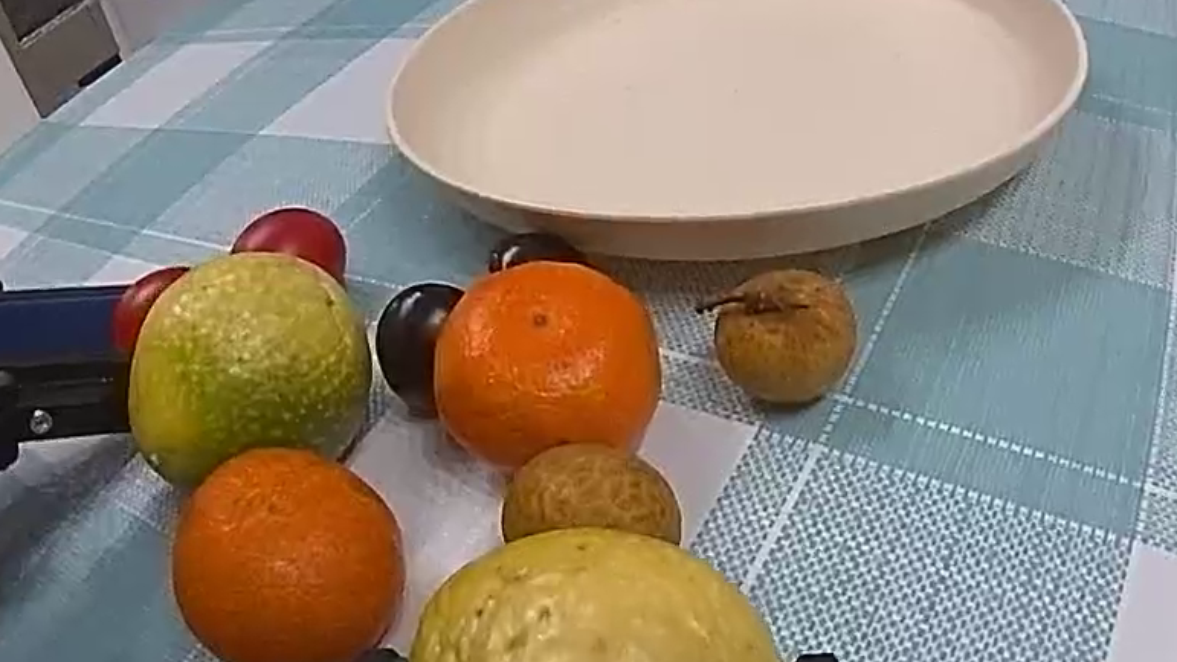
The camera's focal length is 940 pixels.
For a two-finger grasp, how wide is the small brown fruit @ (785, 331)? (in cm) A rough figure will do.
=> 3
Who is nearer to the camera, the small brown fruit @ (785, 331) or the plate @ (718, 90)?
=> small brown fruit
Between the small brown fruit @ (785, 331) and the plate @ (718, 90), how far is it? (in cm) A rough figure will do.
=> 14
